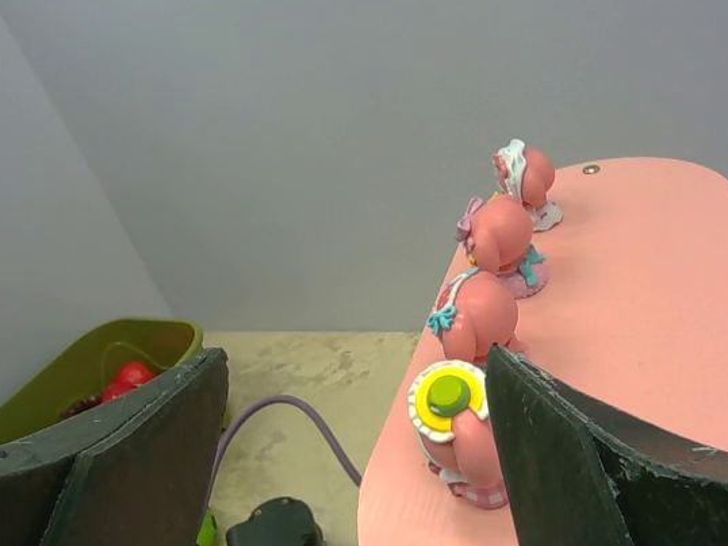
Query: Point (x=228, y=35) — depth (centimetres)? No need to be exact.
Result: The depth is 73 cm.
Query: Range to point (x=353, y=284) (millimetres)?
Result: Its depth is about 903 mm.
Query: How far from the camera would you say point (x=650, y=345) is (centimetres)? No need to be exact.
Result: Maybe 26 cm.
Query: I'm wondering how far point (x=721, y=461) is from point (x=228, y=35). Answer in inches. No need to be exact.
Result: It's about 31 in.
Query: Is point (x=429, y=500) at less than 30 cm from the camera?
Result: yes
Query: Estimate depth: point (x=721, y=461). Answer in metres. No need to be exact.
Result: It's about 0.07 m away.
